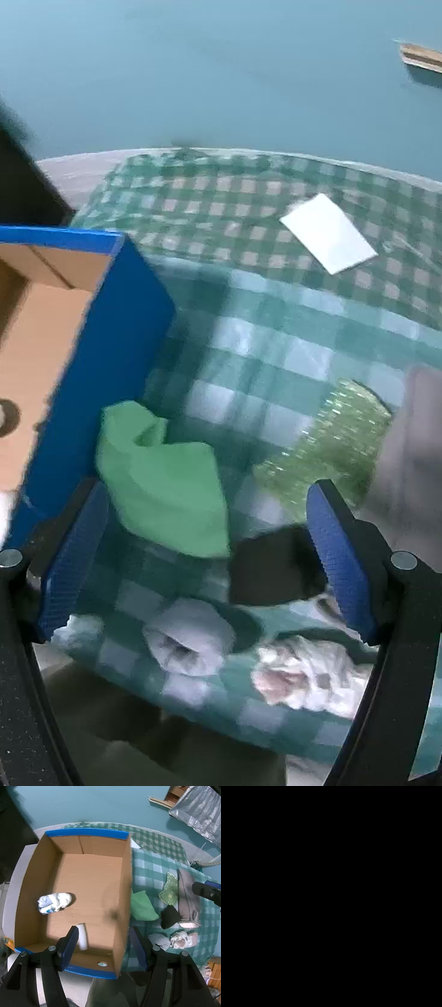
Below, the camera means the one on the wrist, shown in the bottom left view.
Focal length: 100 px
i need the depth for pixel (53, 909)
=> around 233 mm
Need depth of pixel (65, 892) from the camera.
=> around 252 mm
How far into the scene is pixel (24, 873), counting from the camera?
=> around 281 mm
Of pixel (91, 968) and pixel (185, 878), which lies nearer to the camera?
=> pixel (91, 968)
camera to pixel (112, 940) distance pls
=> around 259 mm
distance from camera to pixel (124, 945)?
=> around 156 mm
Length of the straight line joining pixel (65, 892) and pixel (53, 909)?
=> around 53 mm
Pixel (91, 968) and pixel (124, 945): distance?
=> around 82 mm
